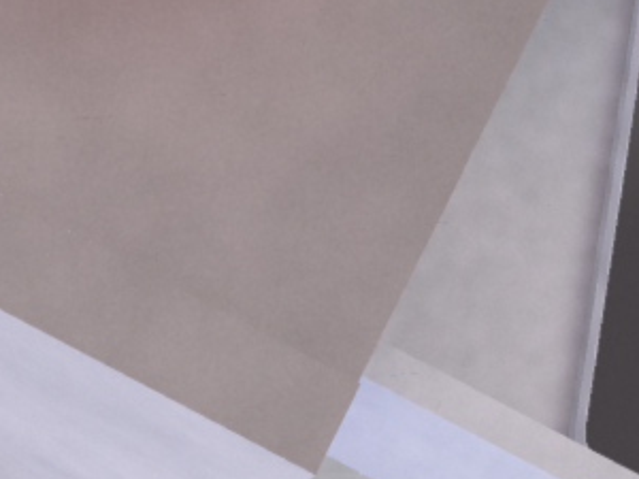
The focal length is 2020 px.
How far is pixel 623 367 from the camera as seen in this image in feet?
1.560

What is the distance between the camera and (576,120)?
1.631ft

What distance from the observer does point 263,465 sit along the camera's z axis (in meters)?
0.357

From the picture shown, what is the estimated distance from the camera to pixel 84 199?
0.349 metres

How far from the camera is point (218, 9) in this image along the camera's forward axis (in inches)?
14.22

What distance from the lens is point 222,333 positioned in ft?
1.138
